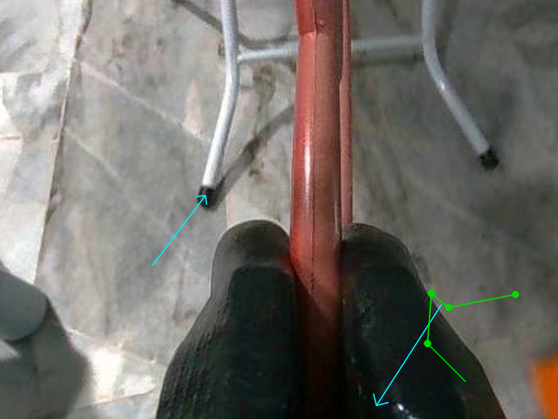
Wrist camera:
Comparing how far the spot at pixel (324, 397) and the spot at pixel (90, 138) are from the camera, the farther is the spot at pixel (90, 138).
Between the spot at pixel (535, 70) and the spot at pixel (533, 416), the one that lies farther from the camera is the spot at pixel (535, 70).
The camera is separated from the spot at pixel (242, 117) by 38 inches.
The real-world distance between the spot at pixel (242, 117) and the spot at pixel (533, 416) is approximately 26 inches.
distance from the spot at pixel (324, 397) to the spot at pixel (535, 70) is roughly 44 inches
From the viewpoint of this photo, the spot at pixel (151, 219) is 34 inches away.
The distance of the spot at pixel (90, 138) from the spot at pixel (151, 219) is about 8 inches.
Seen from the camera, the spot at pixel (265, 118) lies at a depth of 38 inches.
